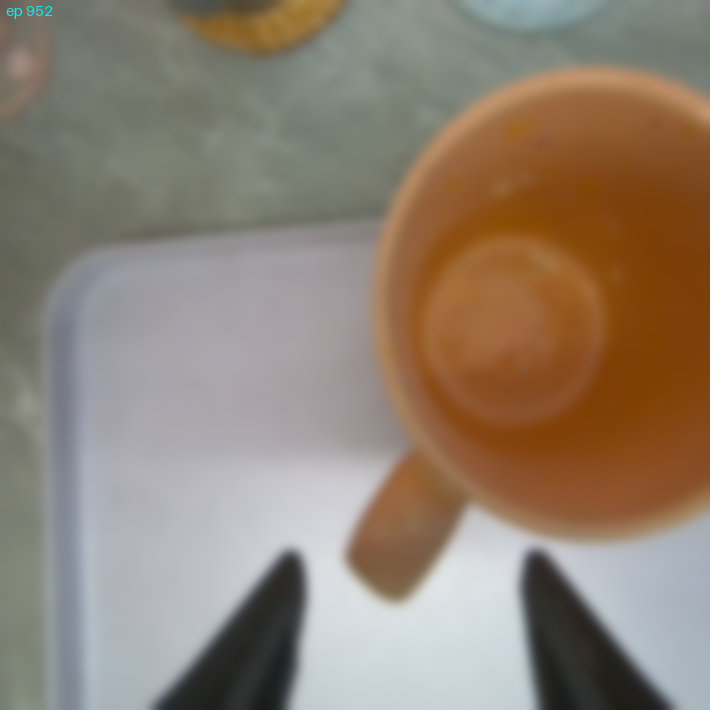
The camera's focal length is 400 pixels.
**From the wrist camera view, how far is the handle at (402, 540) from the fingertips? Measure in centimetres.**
1.0cm

